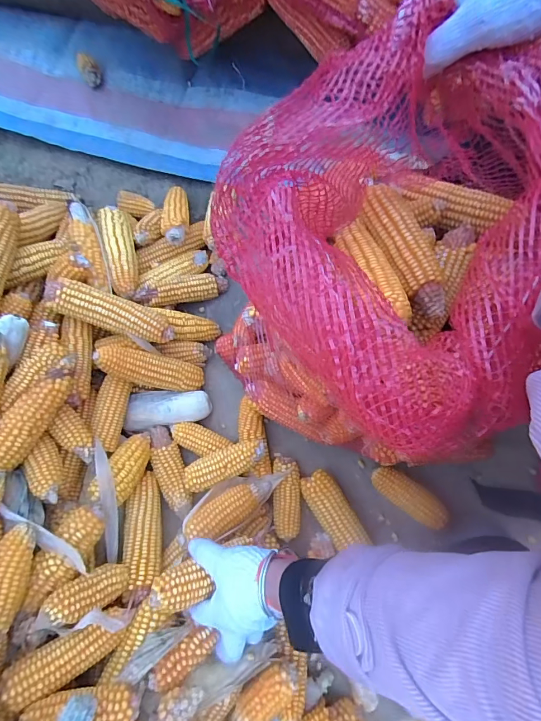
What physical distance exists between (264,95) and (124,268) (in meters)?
0.44

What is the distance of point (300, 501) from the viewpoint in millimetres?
589

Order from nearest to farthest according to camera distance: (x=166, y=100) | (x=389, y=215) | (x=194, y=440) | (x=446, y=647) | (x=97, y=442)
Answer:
1. (x=446, y=647)
2. (x=389, y=215)
3. (x=97, y=442)
4. (x=194, y=440)
5. (x=166, y=100)

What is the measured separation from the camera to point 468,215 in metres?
0.47

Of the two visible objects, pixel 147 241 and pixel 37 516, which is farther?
pixel 147 241

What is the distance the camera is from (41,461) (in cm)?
47.2

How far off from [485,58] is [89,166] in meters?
0.62

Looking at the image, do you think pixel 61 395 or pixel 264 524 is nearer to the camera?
pixel 61 395

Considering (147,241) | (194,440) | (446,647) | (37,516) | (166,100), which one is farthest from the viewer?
(166,100)

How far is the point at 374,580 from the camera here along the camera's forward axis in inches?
11.30

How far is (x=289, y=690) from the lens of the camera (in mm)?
440

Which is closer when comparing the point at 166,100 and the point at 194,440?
the point at 194,440

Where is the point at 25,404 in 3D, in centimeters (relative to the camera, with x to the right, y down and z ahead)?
(-27.7, 5.0, 45.7)

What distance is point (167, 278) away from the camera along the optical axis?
64.6cm

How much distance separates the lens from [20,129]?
0.67 m

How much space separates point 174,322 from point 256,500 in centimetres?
28.8

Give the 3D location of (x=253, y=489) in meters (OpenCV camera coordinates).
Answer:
(-0.023, 0.172, 0.539)

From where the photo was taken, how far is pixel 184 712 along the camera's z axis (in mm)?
399

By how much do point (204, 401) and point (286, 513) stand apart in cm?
20.0

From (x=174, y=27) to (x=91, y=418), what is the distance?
0.59m

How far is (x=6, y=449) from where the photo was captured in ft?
1.45

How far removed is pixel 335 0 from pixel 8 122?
54.7cm

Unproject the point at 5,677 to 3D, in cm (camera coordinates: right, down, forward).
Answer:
(-25.5, 30.5, 38.8)
